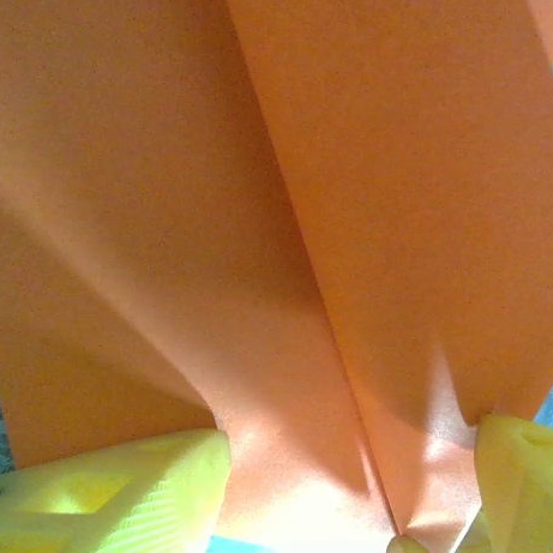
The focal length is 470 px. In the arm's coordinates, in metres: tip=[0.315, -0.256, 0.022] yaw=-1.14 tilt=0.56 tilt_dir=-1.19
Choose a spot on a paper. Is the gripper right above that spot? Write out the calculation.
Paper: at (305, 217)
Where the gripper would land: (325, 422)
Offset right in the image ≈ -0.002 m
Offset up in the image ≈ 0.046 m
Image right, in the arm's axes = (cos(yaw), sin(yaw)) = (cos(-1.14), sin(-1.14)) = (0.418, -0.909)
Image up, in the arm's axes = (-sin(yaw), cos(yaw)) = (0.909, 0.418)
Move = offset right × image right + offset up × image up = -0.002 × (0.418, -0.909) + 0.046 × (0.909, 0.418) = (0.041, 0.021) m
New position = tip + move = (0.315, -0.256) + (0.041, 0.021) = (0.356, -0.235) m
Distance to move = √(0.041² + 0.021²) = 0.046 m
Lined up (within 0.02 m)? 0.046 ≥ 0.02, so no
